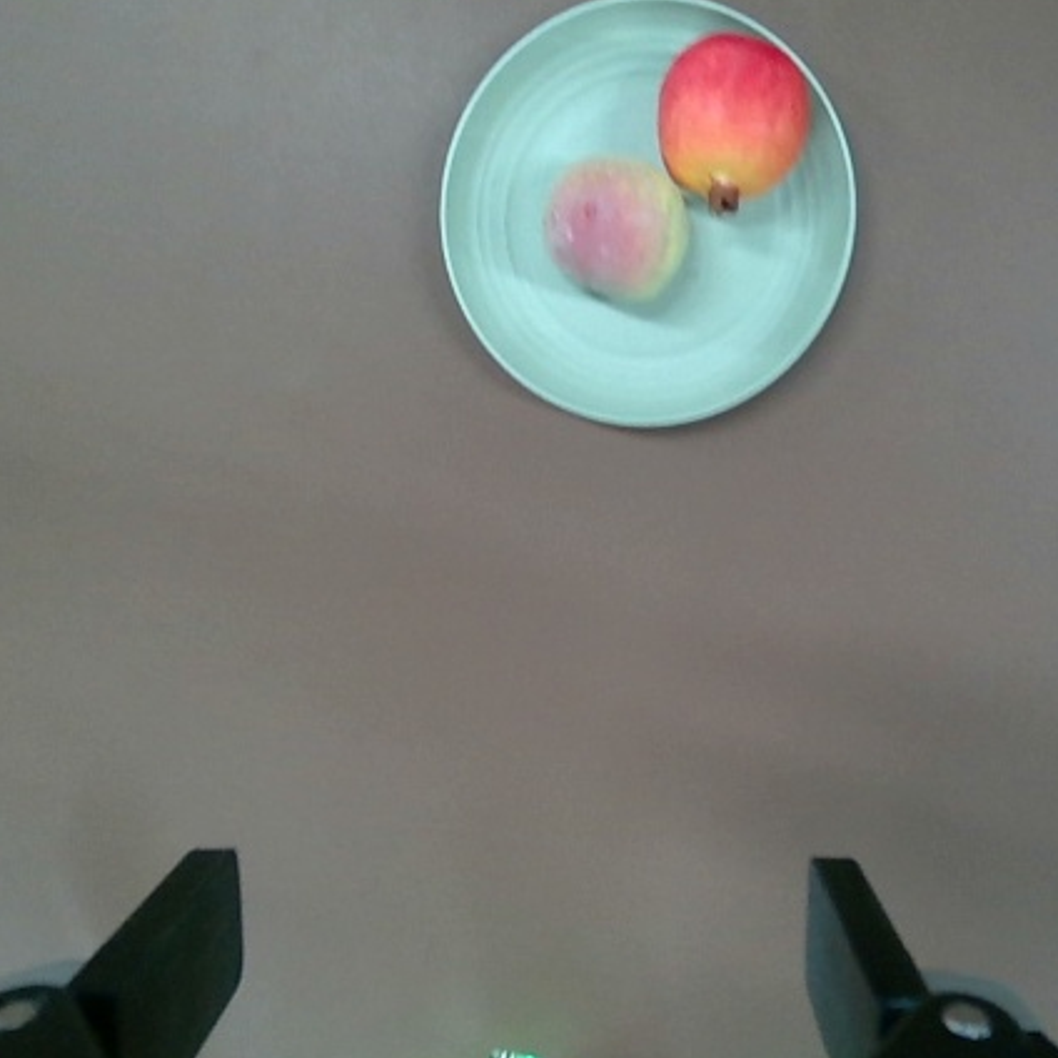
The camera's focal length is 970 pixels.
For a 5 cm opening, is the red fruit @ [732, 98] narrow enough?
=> No.
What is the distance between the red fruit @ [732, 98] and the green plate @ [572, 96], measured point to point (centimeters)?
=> Around 11.2 cm.
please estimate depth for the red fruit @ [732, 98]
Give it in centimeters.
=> Around 46.0 cm.
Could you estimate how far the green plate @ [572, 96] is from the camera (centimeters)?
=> Around 53.2 cm.
